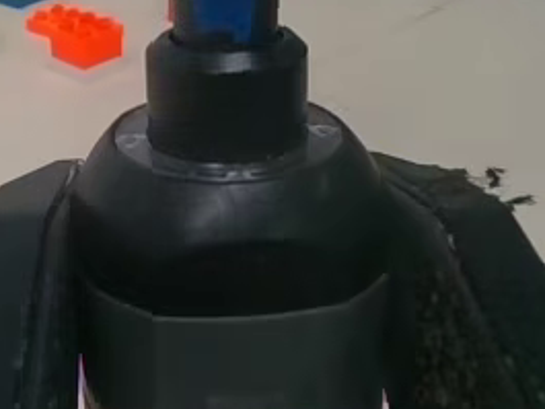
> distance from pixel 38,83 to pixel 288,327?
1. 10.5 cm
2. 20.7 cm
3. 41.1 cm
3
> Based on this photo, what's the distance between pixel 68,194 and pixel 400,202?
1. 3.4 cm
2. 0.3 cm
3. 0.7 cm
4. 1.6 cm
1
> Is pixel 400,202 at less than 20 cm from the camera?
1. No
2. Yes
2
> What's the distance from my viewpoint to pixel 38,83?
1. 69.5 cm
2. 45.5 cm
2
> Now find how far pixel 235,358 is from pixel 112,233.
1.6 cm
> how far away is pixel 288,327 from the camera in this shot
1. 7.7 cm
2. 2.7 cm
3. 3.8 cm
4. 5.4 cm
1
